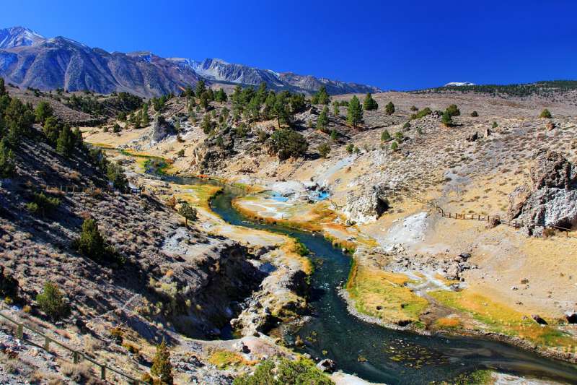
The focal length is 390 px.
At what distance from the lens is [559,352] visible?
1133 inches

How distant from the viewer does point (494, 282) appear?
132ft

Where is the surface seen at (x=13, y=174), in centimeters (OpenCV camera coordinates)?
(-2618, -172, 3678)

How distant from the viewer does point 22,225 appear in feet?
99.2

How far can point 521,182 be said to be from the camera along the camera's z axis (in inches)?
2164

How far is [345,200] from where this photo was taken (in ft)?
250

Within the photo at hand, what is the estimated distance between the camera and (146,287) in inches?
1224

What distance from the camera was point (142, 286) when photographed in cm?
3095

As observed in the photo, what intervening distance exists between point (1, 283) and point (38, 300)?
2.30m

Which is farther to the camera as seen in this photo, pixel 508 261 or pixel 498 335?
pixel 508 261

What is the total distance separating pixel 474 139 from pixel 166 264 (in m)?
65.1

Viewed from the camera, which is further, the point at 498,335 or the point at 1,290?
the point at 498,335

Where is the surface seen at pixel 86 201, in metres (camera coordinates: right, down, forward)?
(-21.54, 0.92, 41.16)

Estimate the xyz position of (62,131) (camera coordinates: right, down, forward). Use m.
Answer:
(-32.60, -8.74, 55.75)

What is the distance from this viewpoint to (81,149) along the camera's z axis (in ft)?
201

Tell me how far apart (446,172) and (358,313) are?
41.8 metres

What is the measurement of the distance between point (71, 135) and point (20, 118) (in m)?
6.75

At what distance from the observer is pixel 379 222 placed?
6181 centimetres

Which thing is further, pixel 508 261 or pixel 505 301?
pixel 508 261

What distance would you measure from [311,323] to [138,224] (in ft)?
70.4

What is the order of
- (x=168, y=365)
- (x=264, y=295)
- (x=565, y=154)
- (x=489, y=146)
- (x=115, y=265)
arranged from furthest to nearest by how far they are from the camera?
(x=489, y=146) → (x=565, y=154) → (x=264, y=295) → (x=115, y=265) → (x=168, y=365)

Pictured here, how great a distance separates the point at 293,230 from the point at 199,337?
3554 centimetres

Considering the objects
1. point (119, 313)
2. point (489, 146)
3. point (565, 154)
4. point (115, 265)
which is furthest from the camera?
point (489, 146)
